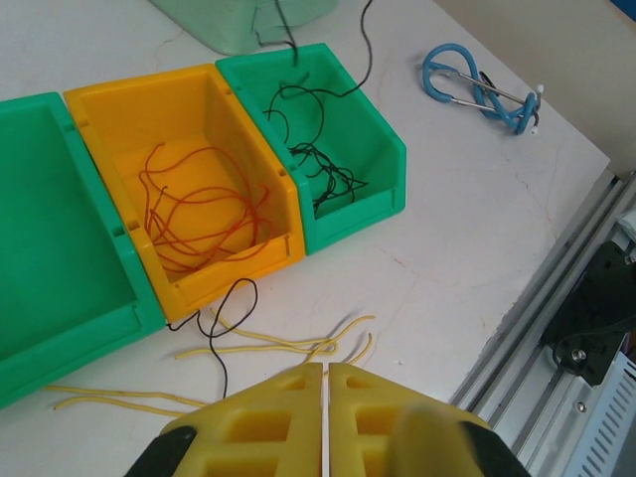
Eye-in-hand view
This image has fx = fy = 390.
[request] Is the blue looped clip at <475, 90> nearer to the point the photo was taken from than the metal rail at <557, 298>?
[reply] No.
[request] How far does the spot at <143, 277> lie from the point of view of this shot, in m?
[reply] 0.252 metres.
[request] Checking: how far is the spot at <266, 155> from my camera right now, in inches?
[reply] 12.0 inches.
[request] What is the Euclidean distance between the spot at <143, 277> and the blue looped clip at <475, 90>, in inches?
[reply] 20.2 inches.
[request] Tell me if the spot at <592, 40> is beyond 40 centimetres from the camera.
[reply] Yes.
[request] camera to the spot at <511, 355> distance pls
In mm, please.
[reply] 391 millimetres.
